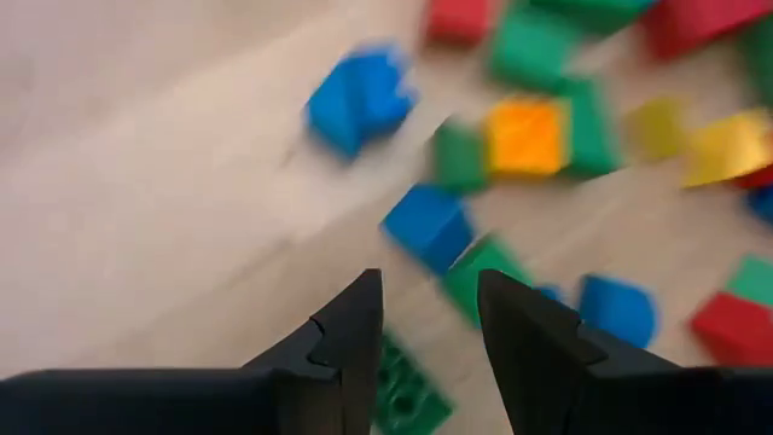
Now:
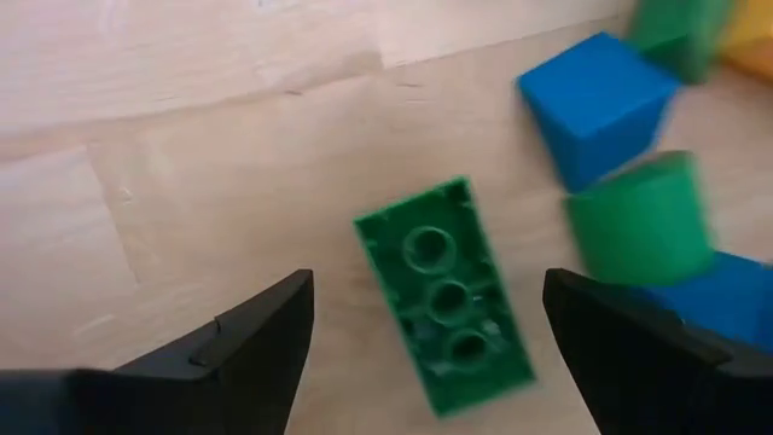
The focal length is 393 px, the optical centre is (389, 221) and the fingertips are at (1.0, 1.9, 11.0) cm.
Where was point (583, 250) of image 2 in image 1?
[464, 309]
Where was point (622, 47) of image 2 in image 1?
[431, 188]
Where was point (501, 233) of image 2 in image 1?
[403, 320]
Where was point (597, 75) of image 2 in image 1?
[421, 209]
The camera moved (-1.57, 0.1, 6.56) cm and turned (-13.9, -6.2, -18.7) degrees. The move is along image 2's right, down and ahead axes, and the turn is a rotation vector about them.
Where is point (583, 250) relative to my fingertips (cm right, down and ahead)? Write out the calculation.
In image 1: (464, 309)
Lens distortion: small
Corrected for the turn = (464, 309) rotated by (13.9, 6.2, 18.7) degrees = (489, 241)
Parallax in x = 489 − 583 = -94 px
Pixels from centre = 489 − 389 = 100 px
Depth = (focal length × move right − pixels from centre × move ahead) / parallax = (393 × (-1.57) − 100 × 6.56) / (-94) = (-617.01 − 656) / (-94) = -1273.01 / (-94) = 13.5 cm
Right of the camera = (x − centre x) × depth / focal length = (583 − 389) × 13.5 / 393 = 6.7 cm
Down from the camera = (y − centre y) × depth / focal length = (250 − 221) × 13.5 / 393 = 1.0 cm
From the fingertips = (right, down, depth) − fingertips = (6.7, 1.0, 13.5) − (1.0, 1.9, 11.0) = (5.7, -0.9, 2.5) cm
Between the fingers? no
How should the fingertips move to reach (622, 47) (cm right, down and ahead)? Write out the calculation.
In image 1: (431, 188)
Lens distortion: small
Corrected for the turn = (431, 188) rotated by (13.9, 6.2, 18.7) degrees = (502, 112)
Parallax in x = 502 − 622 = -120 px
Pixels from centre = 502 − 389 = 113 px
Depth = (focal length × move right − pixels from centre × move ahead) / parallax = (393 × (-1.57) − 113 × 6.56) / (-120) = (-617.01 − 741.28) / (-120) = -1358.29 / (-120) = 11.3 cm
Right of the camera = (x − centre x) × depth / focal length = (622 − 389) × 11.3 / 393 = 6.7 cm
Down from the camera = (y − centre y) × depth / focal length = (47 − 221) × 11.3 / 393 = -5.0 cm
From the fingertips = (right, down, depth) − fingertips = (6.7, -5.0, 11.3) − (1.0, 1.9, 11.0) = (5.7, -6.9, 0.3) cm
Between the fingers? no
